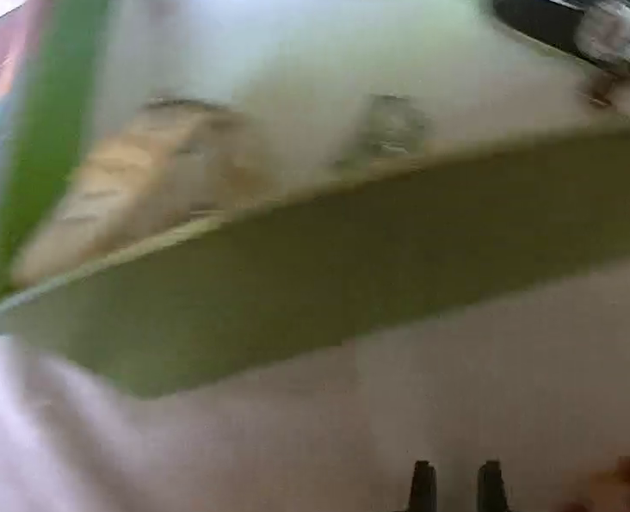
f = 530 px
What's the camera's distance to the spot at pixel (256, 486)? -> 13.4 centimeters.
Hey, which is nearer the camera, the spot at pixel (606, 334) or the spot at pixel (194, 283)? -> The spot at pixel (194, 283).
Give an estimate of the distance between the spot at pixel (406, 181) and the spot at pixel (528, 478). -> 8.6 centimeters.
If you measured from the camera, would the spot at pixel (528, 478) or the spot at pixel (246, 27) be closer? -> The spot at pixel (528, 478).
